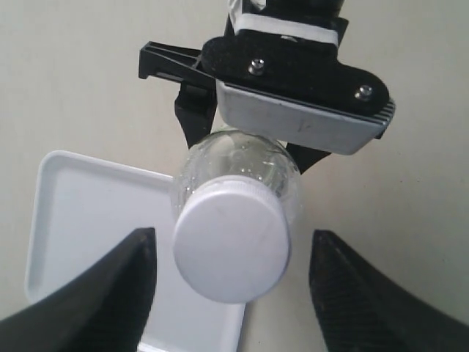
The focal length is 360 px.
(1) In the photo, does the white tray at pixel column 89, row 197 lie right or left of the white bottle cap at pixel column 231, row 238?
Options: left | right
Solution: left
(2) Does the gripper overshoot the white tray at pixel column 89, row 197 with its fingertips when it advances 6 in in its pointing direction?
Options: No | Yes
Solution: No
(3) Answer farther or closer: relative to the camera, which way must the white bottle cap at pixel column 231, row 238 move to reach the white tray at pixel column 89, row 197?
Options: closer | farther
Solution: farther
